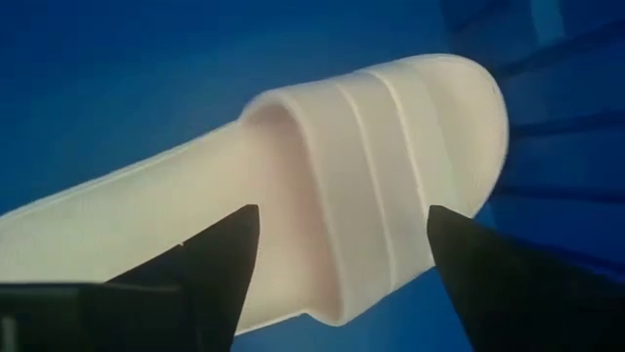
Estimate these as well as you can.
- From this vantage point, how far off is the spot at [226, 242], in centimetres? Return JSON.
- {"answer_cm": 8.3}
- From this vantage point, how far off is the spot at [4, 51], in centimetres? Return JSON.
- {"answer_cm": 12.8}
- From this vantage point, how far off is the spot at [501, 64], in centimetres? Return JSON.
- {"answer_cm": 14.9}
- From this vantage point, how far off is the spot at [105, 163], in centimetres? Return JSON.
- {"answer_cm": 13.6}
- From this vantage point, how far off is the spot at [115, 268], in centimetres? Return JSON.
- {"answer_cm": 12.5}
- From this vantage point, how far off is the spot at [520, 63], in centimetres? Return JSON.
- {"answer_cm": 14.1}
